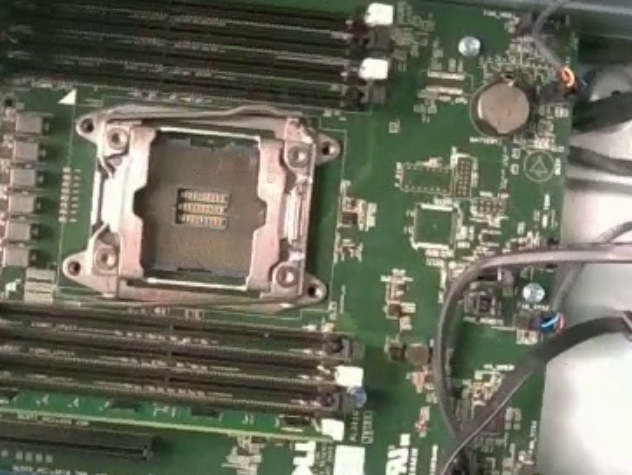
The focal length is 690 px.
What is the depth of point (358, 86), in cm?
26.1
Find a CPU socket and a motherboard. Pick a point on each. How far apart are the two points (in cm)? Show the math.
CPU socket: at (201, 212), depth ≈ 27.0 cm
Motherboard: at (151, 231), depth ≈ 26.9 cm
Offset across the image ≈ 2.1 cm
Depth offset = 27.0 − 26.9 = 0.1 cm
Straight-line distance = √(offset across the image² + depth offset²) = √(2.1² + 0.1²) = 2.1 cm
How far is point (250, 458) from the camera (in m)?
0.274
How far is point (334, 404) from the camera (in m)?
0.257
